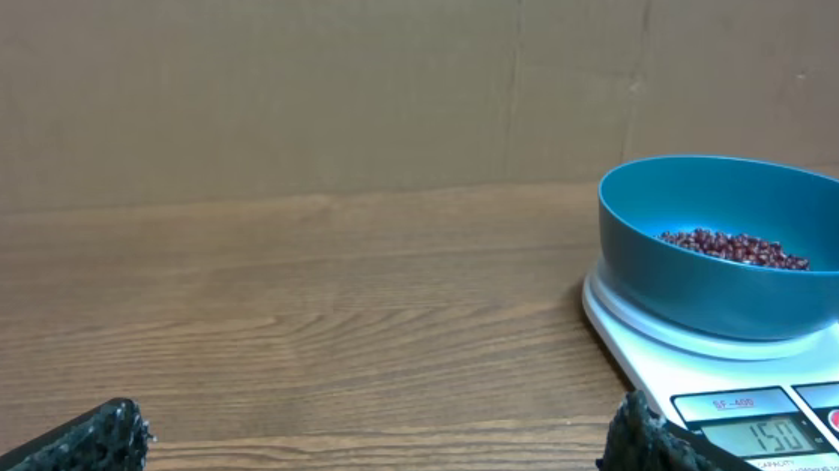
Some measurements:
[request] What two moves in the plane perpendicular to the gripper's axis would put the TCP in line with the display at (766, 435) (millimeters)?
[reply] To center the display at (766, 435) on the tool axis, the gripper moves 208 mm right and 132 mm down.
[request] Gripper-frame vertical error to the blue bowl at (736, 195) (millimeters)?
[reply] The gripper's vertical error to the blue bowl at (736, 195), expressed in its own frame, is 51 mm down.
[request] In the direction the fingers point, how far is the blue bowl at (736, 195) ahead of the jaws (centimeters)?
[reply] The remaining forward travel before the fingers are even with the blue bowl at (736, 195) is 28.5 cm.
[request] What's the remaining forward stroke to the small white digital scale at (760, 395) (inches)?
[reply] The approach-axis offset between the TCP and the small white digital scale at (760, 395) is 5.8 in.
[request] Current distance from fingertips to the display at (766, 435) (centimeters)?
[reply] The straight-line distance between the gripper tips and the display at (766, 435) is 27.5 cm.
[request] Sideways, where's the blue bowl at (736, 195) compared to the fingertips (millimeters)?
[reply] Taken left-right from the claw, the blue bowl at (736, 195) is located 272 mm right.
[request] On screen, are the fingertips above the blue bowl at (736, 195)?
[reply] No.
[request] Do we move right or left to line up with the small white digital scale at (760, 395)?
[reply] To center on the small white digital scale at (760, 395), the arm must translate right.
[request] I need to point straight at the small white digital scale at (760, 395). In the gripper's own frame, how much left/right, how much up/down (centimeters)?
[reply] To line the gripper up with the small white digital scale at (760, 395) in its own frame, it should move 22.0 cm right and 12.5 cm down.
